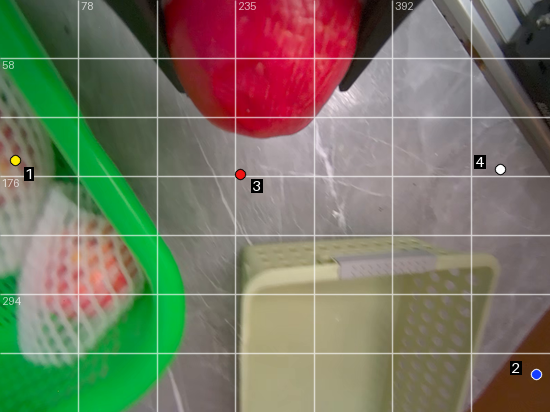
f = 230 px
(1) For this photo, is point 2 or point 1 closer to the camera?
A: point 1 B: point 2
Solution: A
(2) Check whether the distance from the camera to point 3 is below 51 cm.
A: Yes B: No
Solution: A
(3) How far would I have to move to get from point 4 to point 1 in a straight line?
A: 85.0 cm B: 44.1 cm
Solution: B
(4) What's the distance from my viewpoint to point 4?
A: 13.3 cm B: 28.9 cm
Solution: B
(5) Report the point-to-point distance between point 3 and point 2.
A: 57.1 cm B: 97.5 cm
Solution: A
